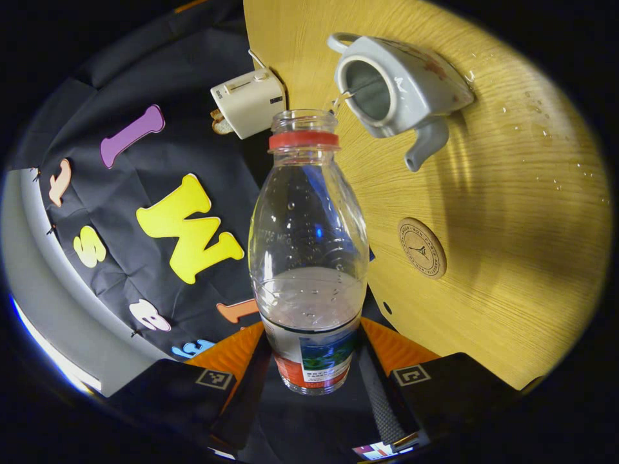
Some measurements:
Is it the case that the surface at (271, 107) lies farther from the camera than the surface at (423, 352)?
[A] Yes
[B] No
[A] Yes
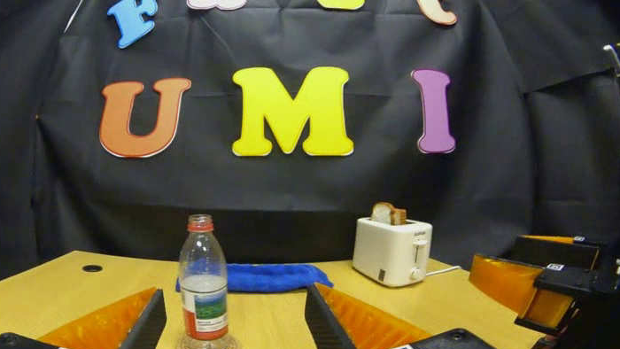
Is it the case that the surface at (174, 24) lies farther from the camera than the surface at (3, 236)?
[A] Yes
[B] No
[A] Yes
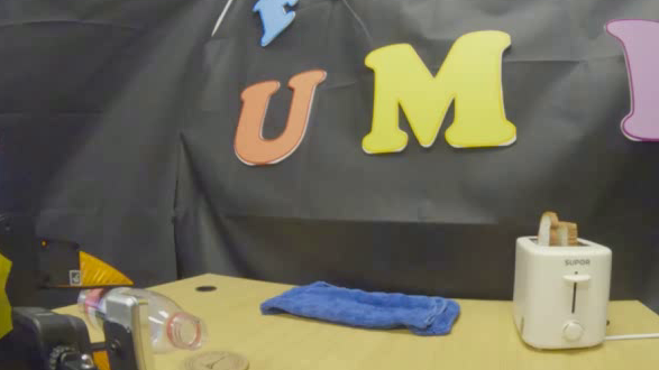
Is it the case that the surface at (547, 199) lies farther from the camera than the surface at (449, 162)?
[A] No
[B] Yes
[A] No
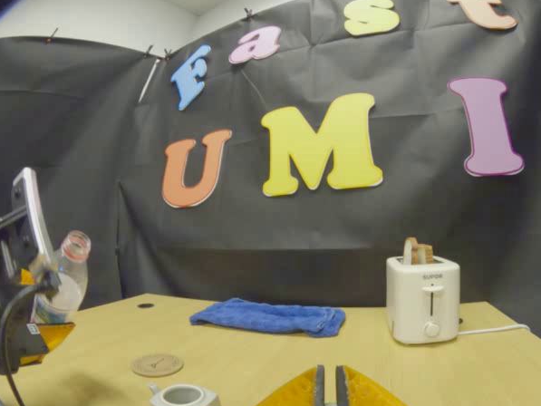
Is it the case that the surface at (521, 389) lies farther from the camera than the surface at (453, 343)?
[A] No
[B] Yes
[A] No
